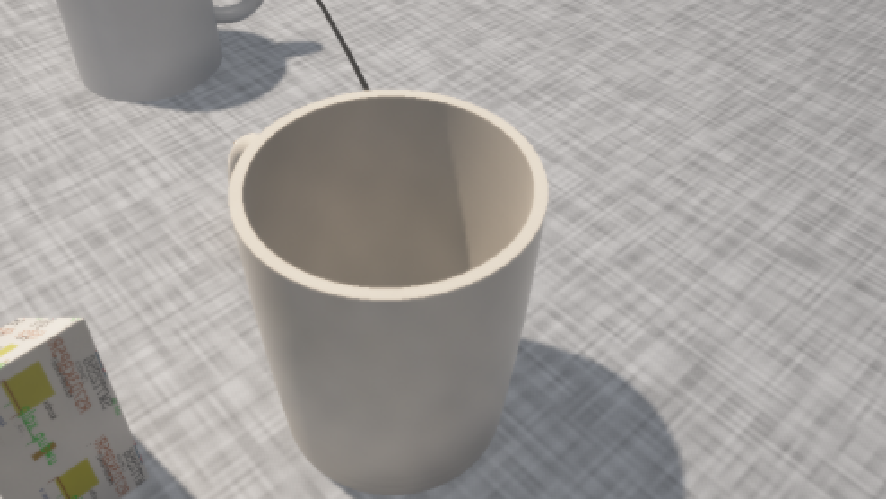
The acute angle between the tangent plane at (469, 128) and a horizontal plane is 89°.
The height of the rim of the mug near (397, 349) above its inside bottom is 10.2 cm.
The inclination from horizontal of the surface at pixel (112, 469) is 90°.
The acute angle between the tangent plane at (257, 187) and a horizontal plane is 89°.
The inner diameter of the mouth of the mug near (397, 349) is 8.6 cm.
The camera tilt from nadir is 45°.
